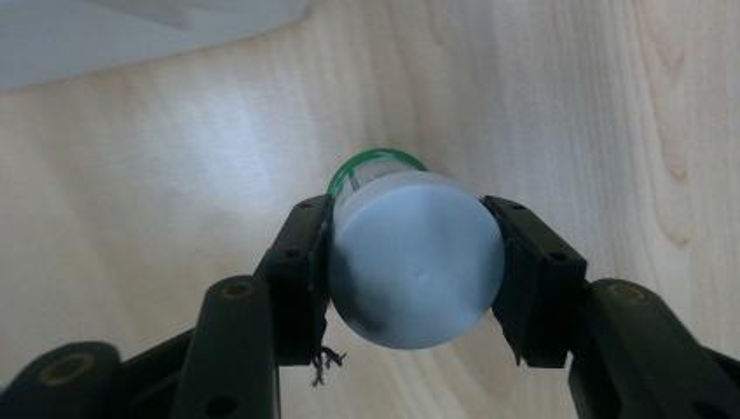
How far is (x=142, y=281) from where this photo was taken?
0.18 meters

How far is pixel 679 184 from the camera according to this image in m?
0.18

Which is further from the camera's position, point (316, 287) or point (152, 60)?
point (152, 60)

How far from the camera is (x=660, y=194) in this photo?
0.18m

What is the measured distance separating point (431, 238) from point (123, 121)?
15.1 centimetres

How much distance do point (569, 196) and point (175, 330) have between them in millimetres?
204

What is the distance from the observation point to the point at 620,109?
165mm

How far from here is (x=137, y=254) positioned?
7.06 inches

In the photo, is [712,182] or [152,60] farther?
[712,182]

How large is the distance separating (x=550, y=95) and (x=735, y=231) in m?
0.12

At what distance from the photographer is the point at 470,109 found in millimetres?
163

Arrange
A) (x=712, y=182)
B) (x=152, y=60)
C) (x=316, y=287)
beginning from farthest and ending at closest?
(x=712, y=182) → (x=152, y=60) → (x=316, y=287)

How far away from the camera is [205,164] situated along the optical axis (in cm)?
16.8

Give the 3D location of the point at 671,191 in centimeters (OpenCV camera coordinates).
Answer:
(14.2, -0.8, 17.7)

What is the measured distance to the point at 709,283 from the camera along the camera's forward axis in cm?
19.2

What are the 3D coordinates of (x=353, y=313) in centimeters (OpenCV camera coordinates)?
(-0.3, 2.2, 8.1)

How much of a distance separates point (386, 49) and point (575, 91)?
3.26 inches

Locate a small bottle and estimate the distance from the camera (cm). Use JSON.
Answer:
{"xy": [416, 269], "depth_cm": 7.9}
